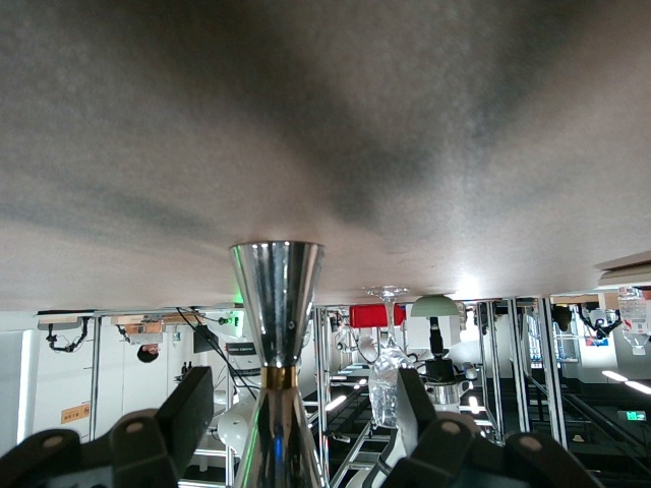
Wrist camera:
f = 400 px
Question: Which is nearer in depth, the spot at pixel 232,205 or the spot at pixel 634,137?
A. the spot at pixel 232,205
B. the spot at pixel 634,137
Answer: B

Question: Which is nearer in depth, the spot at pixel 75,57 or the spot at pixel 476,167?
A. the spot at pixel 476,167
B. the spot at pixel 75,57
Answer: B

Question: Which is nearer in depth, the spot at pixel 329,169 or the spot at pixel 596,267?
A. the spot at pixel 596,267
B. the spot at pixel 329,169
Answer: B

